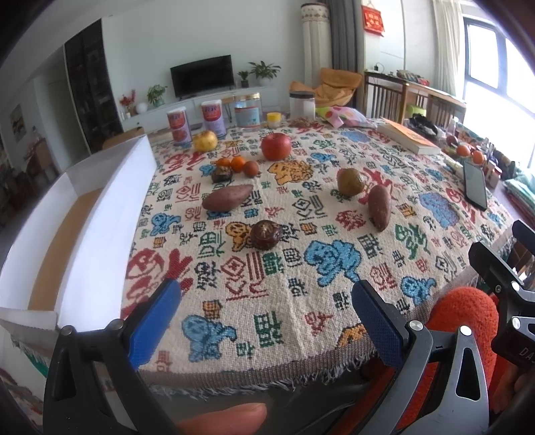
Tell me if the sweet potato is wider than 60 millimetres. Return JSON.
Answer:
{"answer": false}
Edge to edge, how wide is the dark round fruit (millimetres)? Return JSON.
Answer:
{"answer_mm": 39}
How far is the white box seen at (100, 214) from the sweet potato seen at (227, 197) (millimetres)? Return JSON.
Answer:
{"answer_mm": 190}
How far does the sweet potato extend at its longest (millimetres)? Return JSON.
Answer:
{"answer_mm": 76}
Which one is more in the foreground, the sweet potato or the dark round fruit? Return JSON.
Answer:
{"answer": "dark round fruit"}
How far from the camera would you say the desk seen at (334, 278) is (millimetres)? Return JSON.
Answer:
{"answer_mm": 223}
